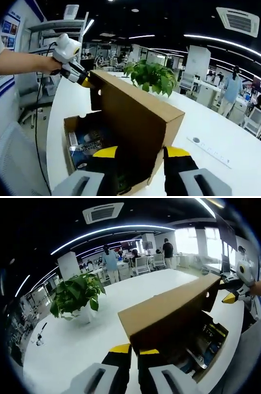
**What's the distance from my viewpoint to the box @ (89,148)? In cm, please.**
23.4 centimetres

**Which one is deeper in the image, the spot at (197,114) or the spot at (112,50)?**
The spot at (112,50)

**Compute the depth difference, the spot at (69,124) minus the spot at (193,178). In cm, please.**
27.6 centimetres

